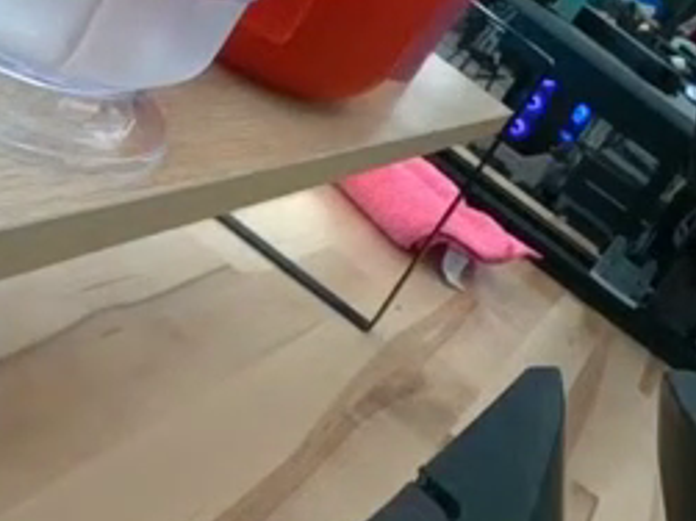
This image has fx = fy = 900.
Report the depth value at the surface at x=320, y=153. 272 mm.
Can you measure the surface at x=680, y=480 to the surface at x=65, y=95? 149 mm.
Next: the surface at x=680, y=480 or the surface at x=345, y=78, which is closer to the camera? The surface at x=680, y=480.
